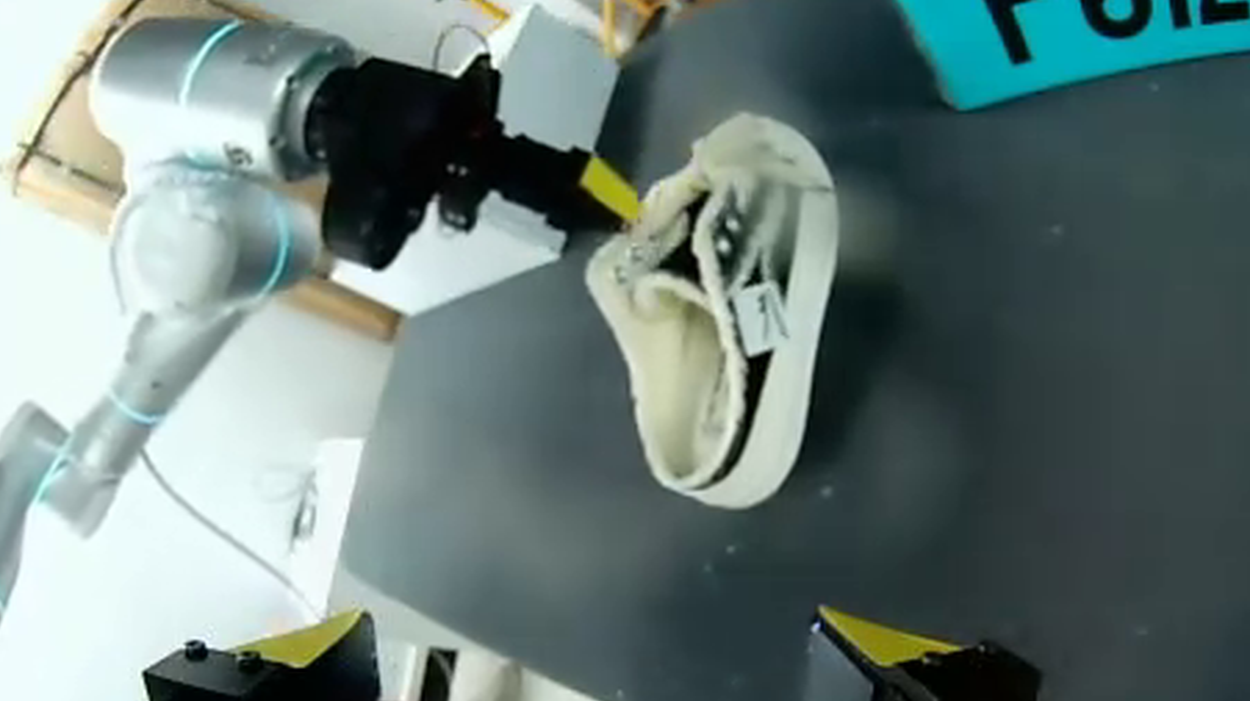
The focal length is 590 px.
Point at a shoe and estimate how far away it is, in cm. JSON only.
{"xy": [713, 286], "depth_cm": 27.1}
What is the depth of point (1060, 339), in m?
0.209
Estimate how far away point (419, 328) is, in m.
0.811
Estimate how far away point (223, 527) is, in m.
1.342
